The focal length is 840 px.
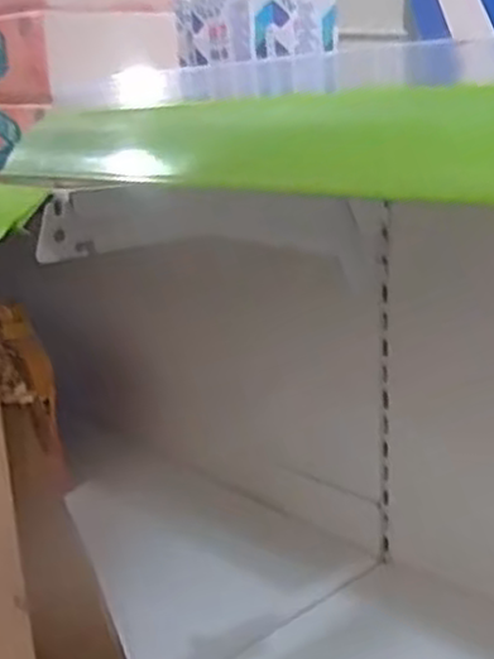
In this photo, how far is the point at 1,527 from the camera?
430 mm

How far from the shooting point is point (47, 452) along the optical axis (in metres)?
0.510

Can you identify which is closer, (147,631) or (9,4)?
(9,4)

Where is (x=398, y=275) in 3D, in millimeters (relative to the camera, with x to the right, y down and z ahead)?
(123, -43, 673)

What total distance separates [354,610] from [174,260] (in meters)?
0.353

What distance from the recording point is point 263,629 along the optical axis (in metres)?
0.679

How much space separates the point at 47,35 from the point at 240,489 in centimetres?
52.2

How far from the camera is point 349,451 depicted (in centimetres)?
77.2

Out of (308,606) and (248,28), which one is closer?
(308,606)

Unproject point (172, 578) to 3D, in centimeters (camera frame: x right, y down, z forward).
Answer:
(-6.6, 22.3, 75.4)

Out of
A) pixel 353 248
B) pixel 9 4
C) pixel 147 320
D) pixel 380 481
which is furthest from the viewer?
pixel 147 320

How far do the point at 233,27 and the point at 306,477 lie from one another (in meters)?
0.476

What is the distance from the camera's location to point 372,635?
2.184ft

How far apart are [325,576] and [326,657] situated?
0.103 m

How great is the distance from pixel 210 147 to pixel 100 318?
0.535 metres

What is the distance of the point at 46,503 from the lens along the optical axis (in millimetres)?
513

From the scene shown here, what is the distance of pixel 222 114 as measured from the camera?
1.147ft

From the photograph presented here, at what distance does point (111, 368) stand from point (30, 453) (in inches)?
15.53

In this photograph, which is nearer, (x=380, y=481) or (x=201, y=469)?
(x=380, y=481)

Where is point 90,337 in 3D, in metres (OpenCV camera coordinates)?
(-0.159, 0.009, 0.879)

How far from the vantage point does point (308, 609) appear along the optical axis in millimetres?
700

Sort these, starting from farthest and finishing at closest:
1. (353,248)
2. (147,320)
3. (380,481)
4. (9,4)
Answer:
(147,320)
(380,481)
(353,248)
(9,4)

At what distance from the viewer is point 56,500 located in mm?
520
